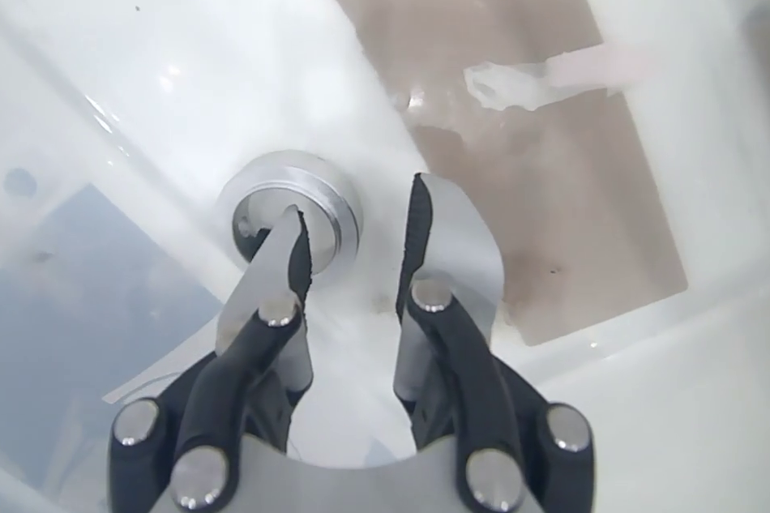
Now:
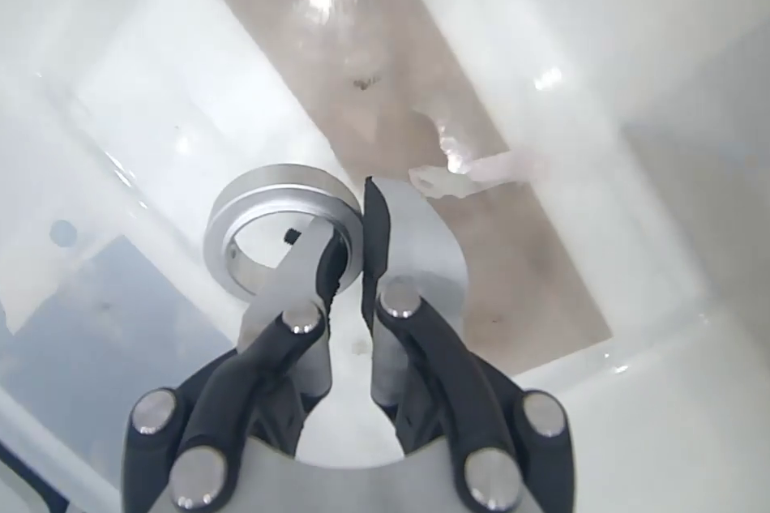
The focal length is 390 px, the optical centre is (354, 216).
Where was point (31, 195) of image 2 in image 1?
out of view
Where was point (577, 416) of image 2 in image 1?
[630, 378]
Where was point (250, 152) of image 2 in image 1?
[245, 46]
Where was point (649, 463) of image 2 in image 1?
[698, 426]
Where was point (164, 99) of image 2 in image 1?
out of view
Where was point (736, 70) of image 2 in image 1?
out of view
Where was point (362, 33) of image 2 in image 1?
out of view
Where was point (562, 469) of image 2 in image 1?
on the gripper
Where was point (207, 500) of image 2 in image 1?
on the gripper
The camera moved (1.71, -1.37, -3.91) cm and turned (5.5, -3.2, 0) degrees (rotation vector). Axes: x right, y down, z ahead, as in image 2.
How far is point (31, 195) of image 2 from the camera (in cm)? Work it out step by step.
In image 1: out of view, so can't triangulate
Depth by eye ≈ 18.9 cm
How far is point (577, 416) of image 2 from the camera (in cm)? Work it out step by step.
In image 1: (630, 378)
Lens distortion: too large to triangulate
Depth by eye ≈ 18.5 cm
